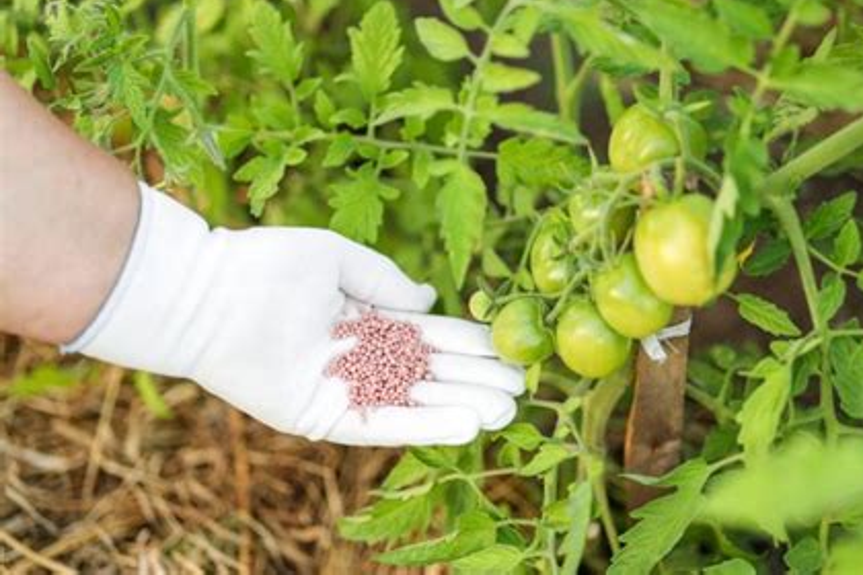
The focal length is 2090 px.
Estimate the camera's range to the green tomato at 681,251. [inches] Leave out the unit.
38.8
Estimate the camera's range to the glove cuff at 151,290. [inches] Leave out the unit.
46.5
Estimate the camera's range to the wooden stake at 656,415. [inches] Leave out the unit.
47.8
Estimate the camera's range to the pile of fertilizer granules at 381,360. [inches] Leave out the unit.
47.5
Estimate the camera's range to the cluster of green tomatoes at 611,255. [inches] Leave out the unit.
40.8
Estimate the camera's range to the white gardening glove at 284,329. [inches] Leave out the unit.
47.4
